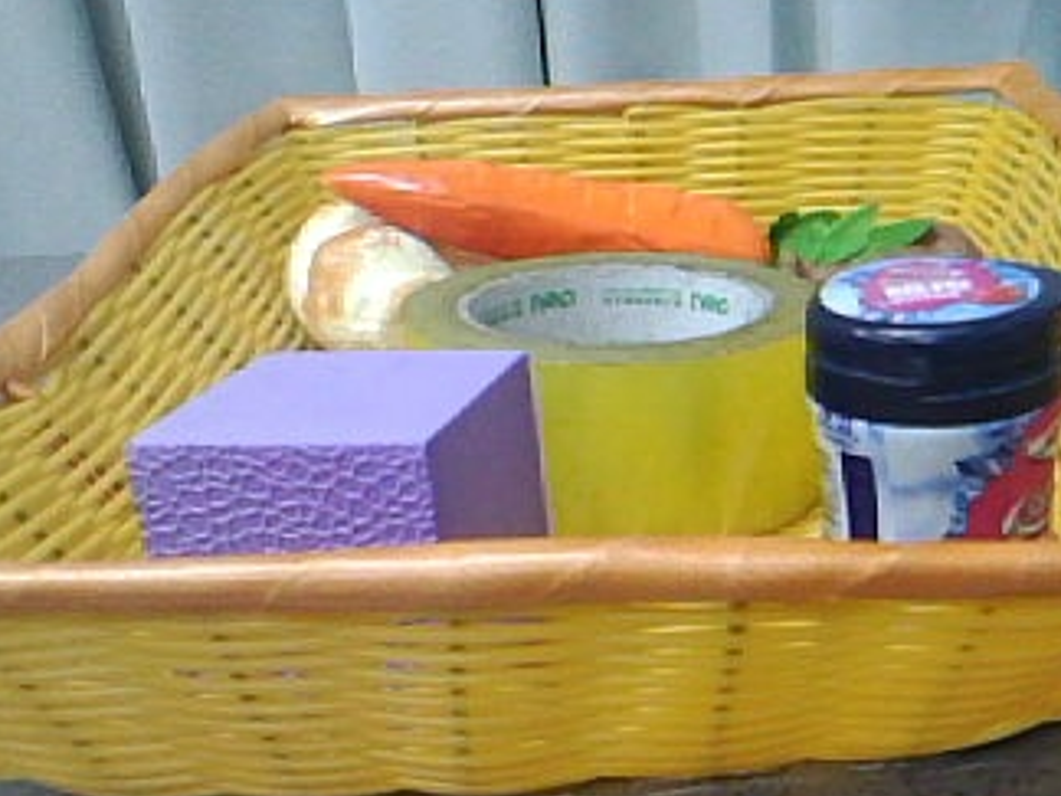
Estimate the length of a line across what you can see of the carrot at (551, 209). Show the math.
True size ≈ 12.1 cm
Edges: (364, 208), (744, 212)
Size in pixels = √((744 − 364)² + (212 − 208)²) = 380 px
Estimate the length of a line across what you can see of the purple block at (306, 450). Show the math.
True size ≈ 7.9 cm
Edges: (129, 463), (534, 435)
Size in pixels = √((534 − 129)² + (463 − 435)²) = 406 px
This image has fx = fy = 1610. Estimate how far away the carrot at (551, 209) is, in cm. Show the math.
Distance = focal length × true size ÷ size in pixels = 1610 × 12.1 ÷ 380 = 51.3 cm
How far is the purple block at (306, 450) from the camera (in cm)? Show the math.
Distance = focal length × true size ÷ size in pixels = 1610 × 7.9 ÷ 406 = 31.3 cm
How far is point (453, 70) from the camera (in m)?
0.73
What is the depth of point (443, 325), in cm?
39.4
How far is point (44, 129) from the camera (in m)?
0.75
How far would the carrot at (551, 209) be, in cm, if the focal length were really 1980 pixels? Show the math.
Distance = focal length × true size ÷ size in pixels = 1980 × 12.1 ÷ 380 = 63.0 cm
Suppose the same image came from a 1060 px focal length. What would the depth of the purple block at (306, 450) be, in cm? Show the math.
Distance = focal length × true size ÷ size in pixels = 1060 × 7.9 ÷ 406 = 20.6 cm
